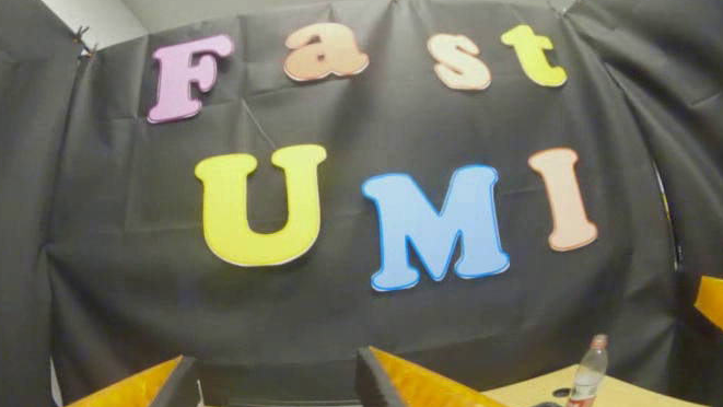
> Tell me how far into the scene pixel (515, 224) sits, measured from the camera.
Somewhere near 900 mm.
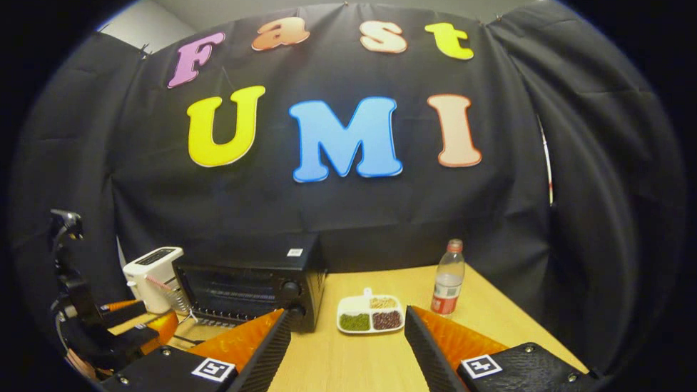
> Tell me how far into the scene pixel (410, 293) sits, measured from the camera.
Somewhere near 581 mm.
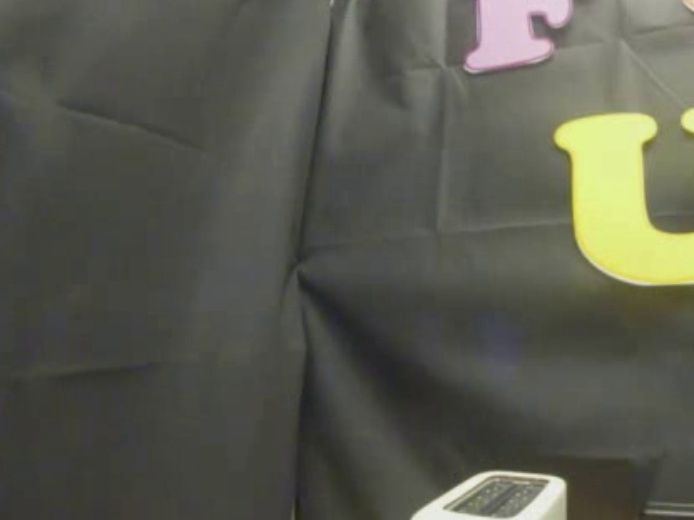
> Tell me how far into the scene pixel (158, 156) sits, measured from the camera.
Somewhere near 833 mm.
